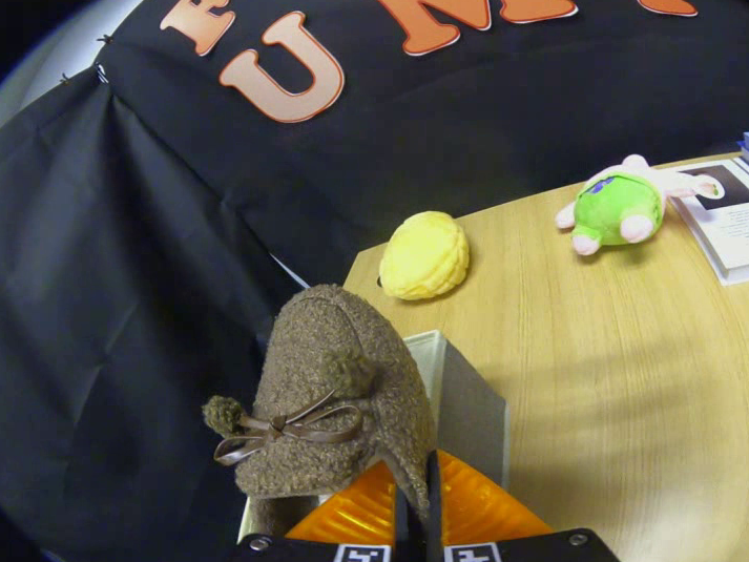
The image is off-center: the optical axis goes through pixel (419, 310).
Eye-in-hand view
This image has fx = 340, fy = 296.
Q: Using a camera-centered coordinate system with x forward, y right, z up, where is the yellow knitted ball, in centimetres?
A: (51.9, 1.0, 9.1)
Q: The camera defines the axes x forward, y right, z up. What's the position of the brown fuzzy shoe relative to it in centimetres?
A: (12.3, -3.0, -4.6)
